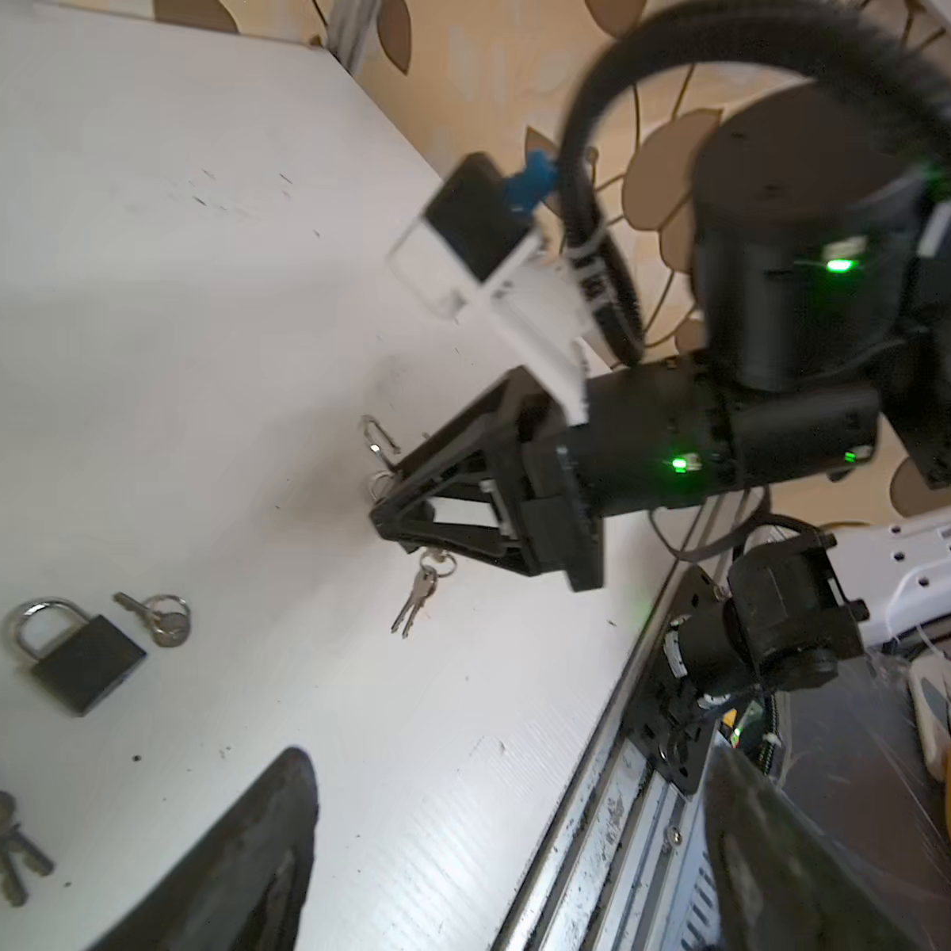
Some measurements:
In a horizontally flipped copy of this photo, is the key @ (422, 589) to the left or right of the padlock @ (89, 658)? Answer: left
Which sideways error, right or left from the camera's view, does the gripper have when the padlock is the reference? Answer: right
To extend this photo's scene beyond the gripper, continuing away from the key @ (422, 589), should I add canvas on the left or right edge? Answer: right
